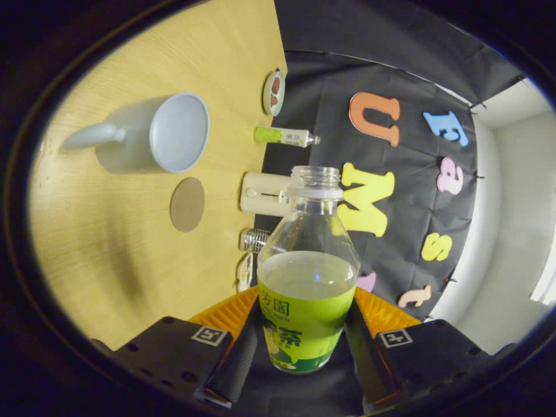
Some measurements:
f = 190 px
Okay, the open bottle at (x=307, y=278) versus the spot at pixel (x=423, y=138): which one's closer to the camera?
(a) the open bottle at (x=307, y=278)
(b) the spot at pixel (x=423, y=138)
a
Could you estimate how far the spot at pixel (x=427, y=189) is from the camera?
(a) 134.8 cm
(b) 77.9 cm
b
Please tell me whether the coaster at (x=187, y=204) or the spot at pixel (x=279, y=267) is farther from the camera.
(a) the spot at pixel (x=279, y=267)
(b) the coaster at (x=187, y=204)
b
